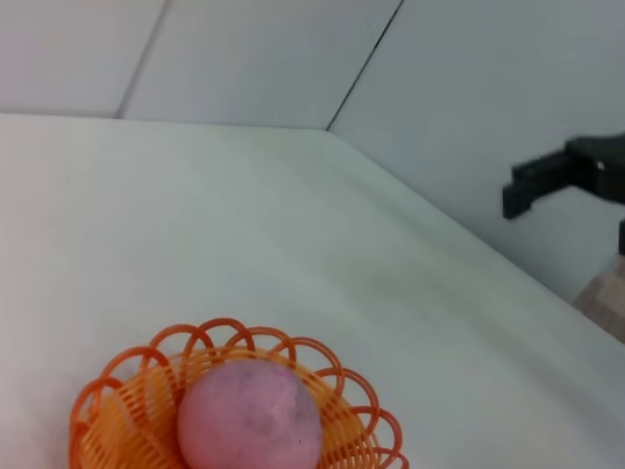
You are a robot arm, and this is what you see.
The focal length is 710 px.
- What distance is the basket located at (x=120, y=463) from the camera at (centimetres)? Roughly is fine. Don't use digits.
- twenty-seven centimetres
- From the camera's point of view, is the point at (x=402, y=79) or the peach located at (x=249, y=432) farther away?
- the point at (x=402, y=79)
- Can you tell how far the point at (x=352, y=251) is from the camera (centimetres)? Roughly is fine. Don't use digits.
- sixty-two centimetres
- If I drew a straight line from the basket located at (x=120, y=463) to the peach located at (x=249, y=432), how long would it be (centimetres)? Roughly is fine. Don't use digits.
- five centimetres
- How much distance lies between the point at (x=402, y=79) and the point at (x=554, y=50), point to point (centimetres)? Roughly is fine. Don't use digits.
- eighteen centimetres
- From where this photo was taken, how far away is the point at (x=554, y=50) (centimetres)? Roughly is fine. Don't use digits.
- eighty-one centimetres
